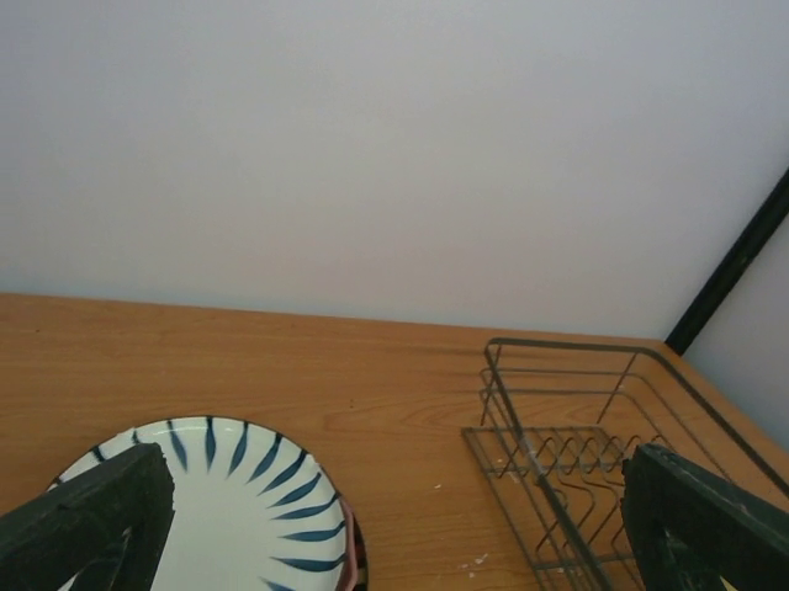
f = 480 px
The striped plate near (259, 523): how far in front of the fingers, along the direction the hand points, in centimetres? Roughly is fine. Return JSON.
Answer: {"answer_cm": 17}
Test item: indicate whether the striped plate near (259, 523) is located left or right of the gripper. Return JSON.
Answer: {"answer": "left"}
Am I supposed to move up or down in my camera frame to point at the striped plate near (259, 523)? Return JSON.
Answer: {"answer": "down"}
